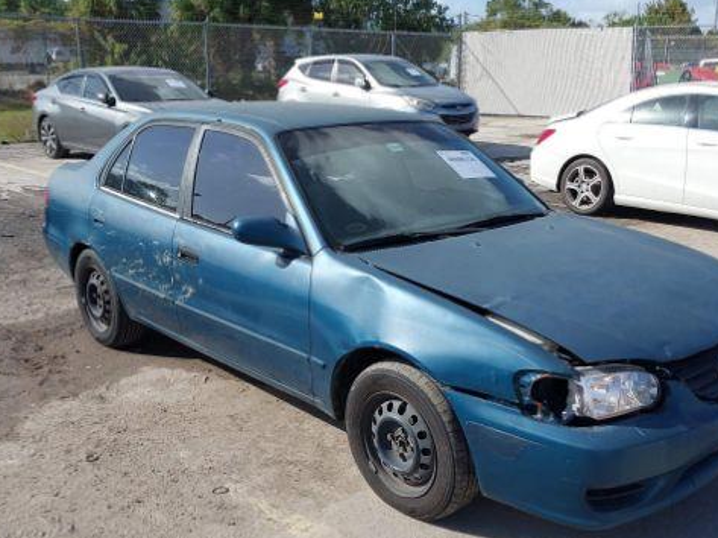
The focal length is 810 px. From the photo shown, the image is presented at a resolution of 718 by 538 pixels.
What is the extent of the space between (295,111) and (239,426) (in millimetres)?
1739

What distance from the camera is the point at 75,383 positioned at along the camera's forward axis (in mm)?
4854

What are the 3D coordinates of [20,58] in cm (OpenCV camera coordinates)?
(-917, -569, 2268)

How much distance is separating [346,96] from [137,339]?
1042cm

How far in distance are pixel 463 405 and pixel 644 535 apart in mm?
997

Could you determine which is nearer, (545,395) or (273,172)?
(545,395)

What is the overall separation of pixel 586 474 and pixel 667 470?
339 mm

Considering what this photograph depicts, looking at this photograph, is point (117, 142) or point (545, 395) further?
point (117, 142)

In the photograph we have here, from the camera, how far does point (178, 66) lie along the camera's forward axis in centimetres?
2068

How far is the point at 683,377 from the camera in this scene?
2970mm

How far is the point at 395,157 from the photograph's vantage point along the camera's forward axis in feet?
13.9

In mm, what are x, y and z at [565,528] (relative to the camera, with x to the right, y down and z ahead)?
(859, 1077, 3286)

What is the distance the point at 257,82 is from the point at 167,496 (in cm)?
1924

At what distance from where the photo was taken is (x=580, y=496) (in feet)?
9.11

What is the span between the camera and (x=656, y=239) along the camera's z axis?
4178 mm

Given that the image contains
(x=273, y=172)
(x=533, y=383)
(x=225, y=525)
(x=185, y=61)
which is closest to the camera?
(x=533, y=383)

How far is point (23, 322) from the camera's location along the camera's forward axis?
5.93 m

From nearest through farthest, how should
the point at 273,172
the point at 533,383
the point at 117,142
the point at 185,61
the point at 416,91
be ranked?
the point at 533,383
the point at 273,172
the point at 117,142
the point at 416,91
the point at 185,61

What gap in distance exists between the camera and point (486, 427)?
2.91 metres

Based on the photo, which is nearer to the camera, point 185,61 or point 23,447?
point 23,447

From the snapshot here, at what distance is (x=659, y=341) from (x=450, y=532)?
3.73 ft

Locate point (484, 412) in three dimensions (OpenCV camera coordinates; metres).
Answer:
(0.46, 0.52, 2.91)

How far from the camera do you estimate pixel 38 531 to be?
3334mm
